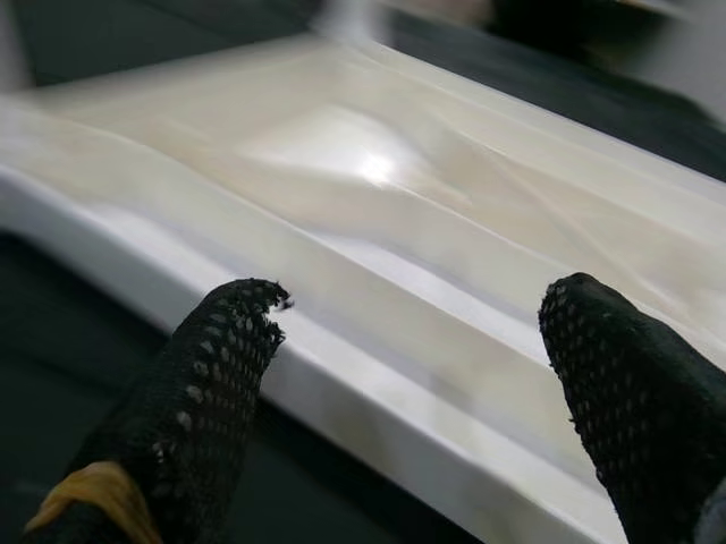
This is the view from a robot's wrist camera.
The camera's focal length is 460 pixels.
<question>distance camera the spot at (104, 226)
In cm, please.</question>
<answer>16.2 cm</answer>
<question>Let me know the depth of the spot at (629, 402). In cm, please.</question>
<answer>6.9 cm</answer>
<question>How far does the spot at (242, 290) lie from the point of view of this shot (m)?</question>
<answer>0.088 m</answer>
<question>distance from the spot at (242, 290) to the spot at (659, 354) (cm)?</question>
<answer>7.0 cm</answer>
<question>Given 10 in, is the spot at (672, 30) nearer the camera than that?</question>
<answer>nope</answer>
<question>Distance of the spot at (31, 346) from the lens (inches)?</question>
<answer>6.1 in</answer>
